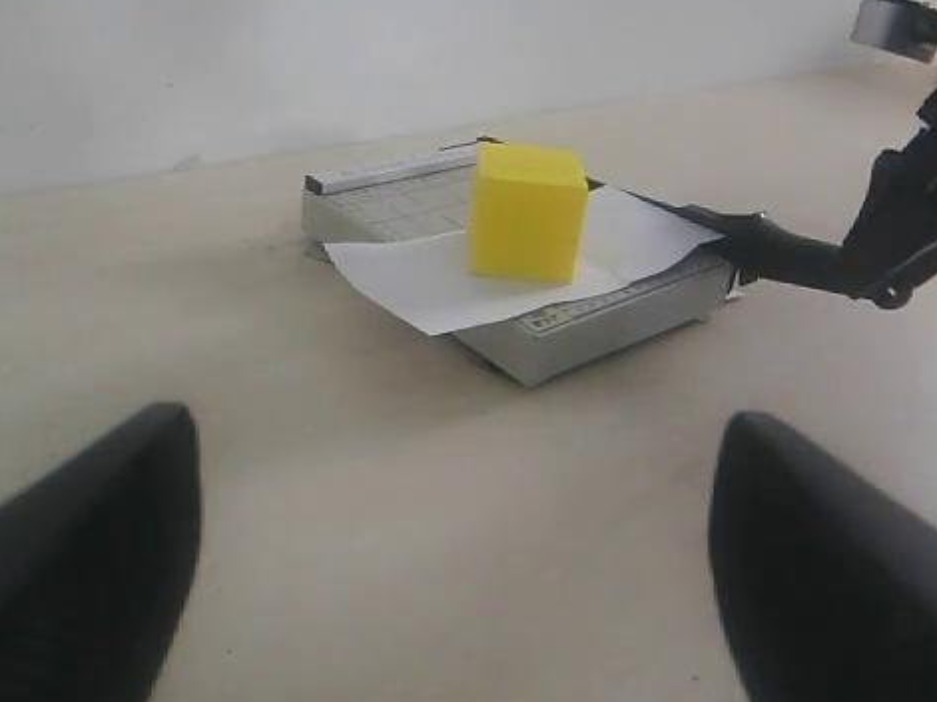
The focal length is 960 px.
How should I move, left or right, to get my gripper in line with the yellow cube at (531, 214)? right
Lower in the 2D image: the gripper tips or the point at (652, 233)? The gripper tips
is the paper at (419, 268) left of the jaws Yes
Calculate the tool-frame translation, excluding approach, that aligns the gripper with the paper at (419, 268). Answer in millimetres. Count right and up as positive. -19, -130
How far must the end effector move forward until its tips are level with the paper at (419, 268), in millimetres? 411
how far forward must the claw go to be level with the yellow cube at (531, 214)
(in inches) 16.0
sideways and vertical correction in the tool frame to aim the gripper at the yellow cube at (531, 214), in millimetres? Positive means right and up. 44, -97
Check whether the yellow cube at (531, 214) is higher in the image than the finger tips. Yes
